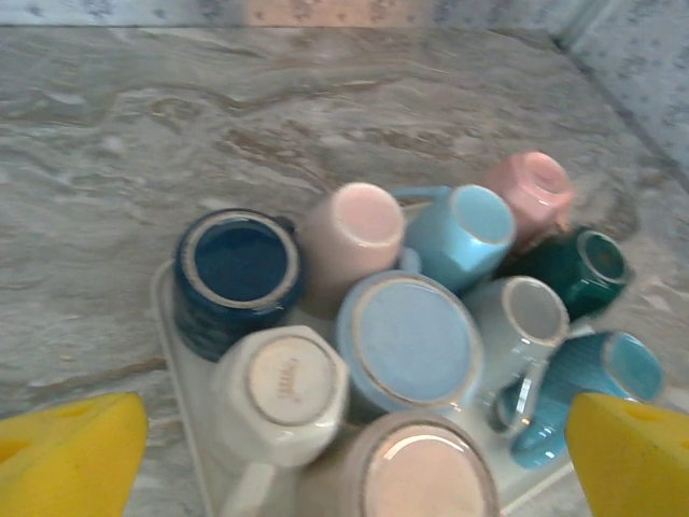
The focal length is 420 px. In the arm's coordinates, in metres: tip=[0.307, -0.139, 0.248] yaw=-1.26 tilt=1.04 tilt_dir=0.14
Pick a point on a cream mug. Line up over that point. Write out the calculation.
Cream mug: at (282, 387)
Spot straight below the gripper: (272, 481)
Error right in the image ≈ -0.003 m
Error up in the image ≈ 0.040 m
Image right, in the arm's axes = (cos(yaw), sin(yaw)) = (cos(-1.26), sin(-1.26)) = (0.306, -0.952)
Image up, in the arm's axes = (-sin(yaw), cos(yaw)) = (0.952, 0.306)
Move = error right · image right + error up · image up = -0.003 · (0.306, -0.952) + 0.040 · (0.952, 0.306) = (0.037, 0.015) m
New position = tip + move = (0.307, -0.139) + (0.037, 0.015) = (0.344, -0.124) m
Length of the move = √(0.037² + 0.015²) = 0.040 m
Lined up before the move (within 0.02 m)? 0.040 ≥ 0.02, so no
